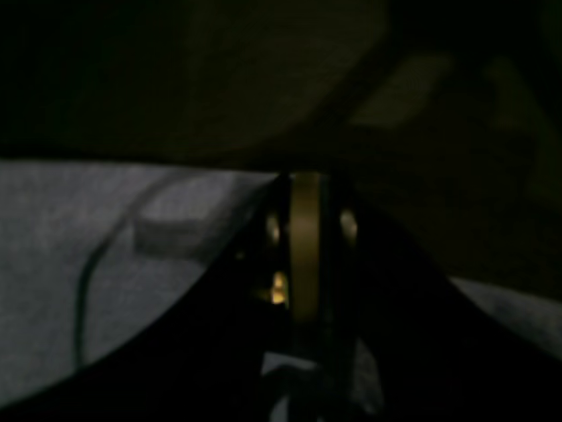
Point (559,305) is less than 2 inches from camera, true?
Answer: no
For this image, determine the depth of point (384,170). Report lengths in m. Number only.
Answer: 0.101
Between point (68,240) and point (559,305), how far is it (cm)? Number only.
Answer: 15.1
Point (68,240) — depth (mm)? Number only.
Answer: 126
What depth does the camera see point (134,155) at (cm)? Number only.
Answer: 11.7
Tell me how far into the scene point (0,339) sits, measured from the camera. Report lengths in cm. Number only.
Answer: 14.1
